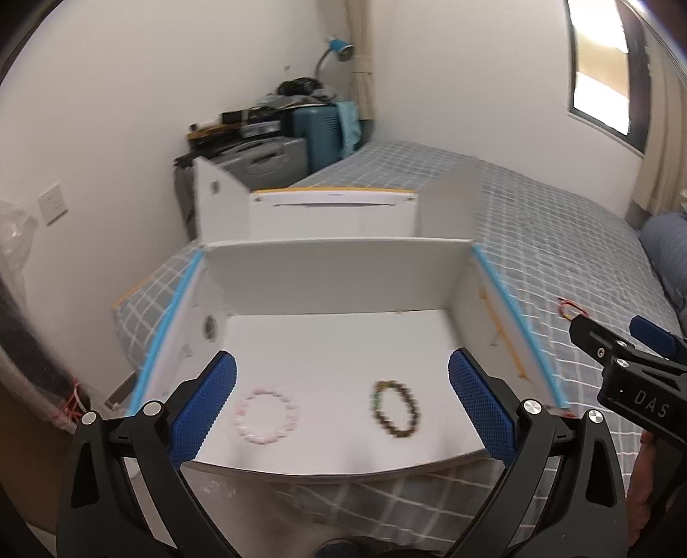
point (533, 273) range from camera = 47.2 centimeters
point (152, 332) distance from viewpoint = 33.2 centimeters
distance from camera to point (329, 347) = 32.9 centimeters
